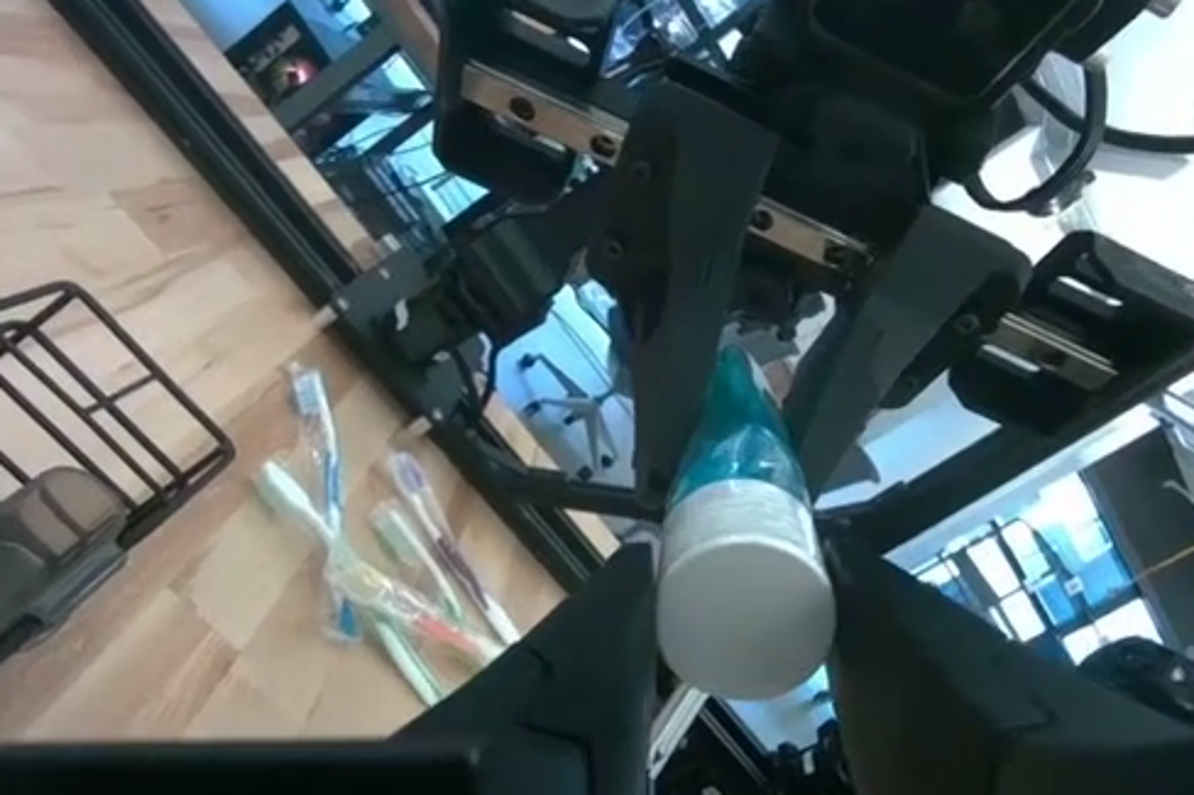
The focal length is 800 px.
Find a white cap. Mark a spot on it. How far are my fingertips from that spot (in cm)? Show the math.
Where the fingertips would meet: at (744, 567), depth ≈ 11.0 cm
White cap: at (745, 615), depth ≈ 9.5 cm
Forward = object depth - fingertip depth = 9.5 - 11.0 = -1.5 cm
Right of the fingertips ≈ -0.1 cm
Down from the fingertips ≈ 0.3 cm
Distance = sqrt(forward^2 + right^2 + down^2) = sqrt((-1.5)^2 + (-0.1)^2 + 0.3^2) = 1.5 cm
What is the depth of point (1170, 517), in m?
4.291
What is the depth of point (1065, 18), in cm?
14.9
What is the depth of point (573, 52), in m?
0.176
